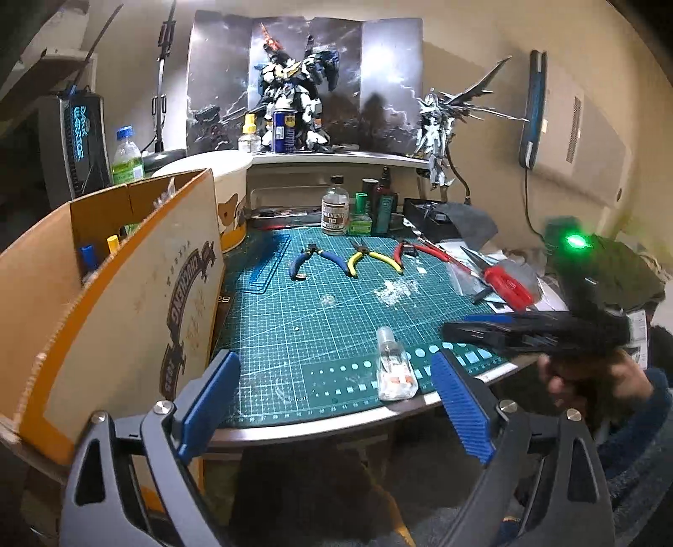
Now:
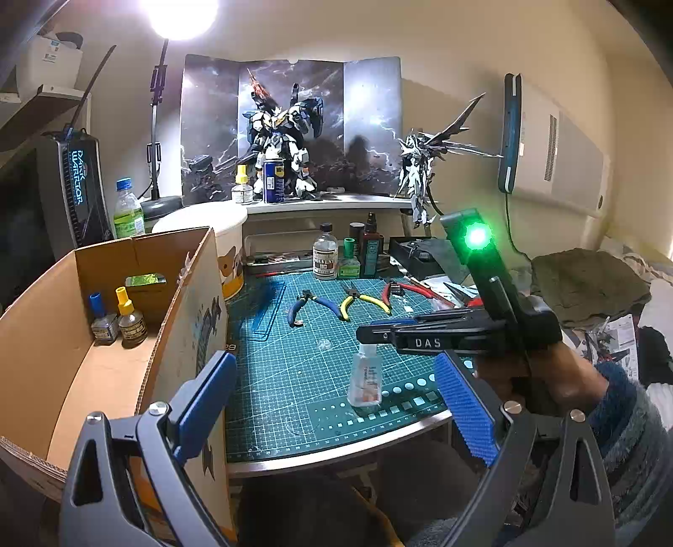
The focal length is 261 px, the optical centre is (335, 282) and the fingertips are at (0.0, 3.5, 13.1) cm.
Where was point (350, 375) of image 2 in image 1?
[354, 335]
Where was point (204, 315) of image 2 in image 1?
[190, 254]
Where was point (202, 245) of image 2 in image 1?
[195, 180]
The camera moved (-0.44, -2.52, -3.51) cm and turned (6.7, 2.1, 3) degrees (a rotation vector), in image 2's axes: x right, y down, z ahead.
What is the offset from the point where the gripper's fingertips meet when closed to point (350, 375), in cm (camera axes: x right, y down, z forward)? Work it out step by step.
In image 1: (354, 335)
Lens distortion: too large to triangulate
Depth ≈ 25.0 cm
Right of the camera ≈ 1.5 cm
Down from the camera ≈ 9.3 cm
From the fingertips = (right, down, depth) - fingertips = (1.5, 9.3, 25.0) - (0.0, 3.5, 13.1) = (1.5, 5.8, 11.9) cm
Would the fingertips close on that exact spot? no
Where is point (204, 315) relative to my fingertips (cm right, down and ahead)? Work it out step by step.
In image 1: (190, 254)
Lens distortion: too large to triangulate
Depth ≈ 22.7 cm
Right of the camera ≈ -12.6 cm
Down from the camera ≈ 3.2 cm
From the fingertips = (right, down, depth) - fingertips = (-12.6, 3.2, 22.7) - (0.0, 3.5, 13.1) = (-12.6, -0.3, 9.6) cm
Would the fingertips close on that exact spot? no
